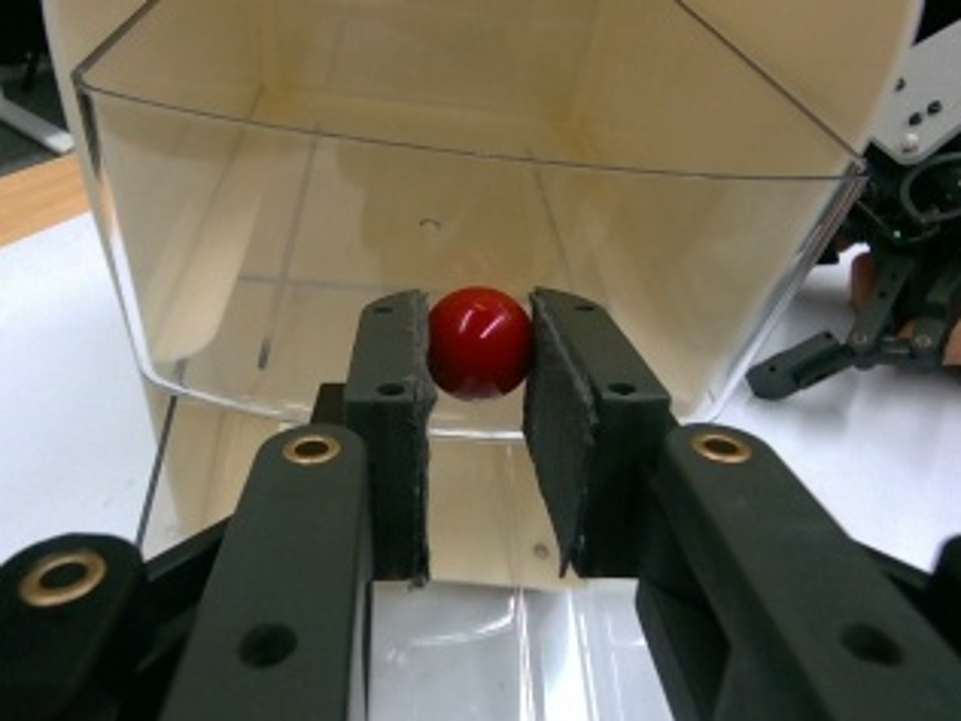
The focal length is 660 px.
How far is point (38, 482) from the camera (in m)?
0.232
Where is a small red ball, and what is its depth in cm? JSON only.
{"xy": [478, 323], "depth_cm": 10.6}
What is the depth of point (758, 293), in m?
0.131
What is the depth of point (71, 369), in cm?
27.2
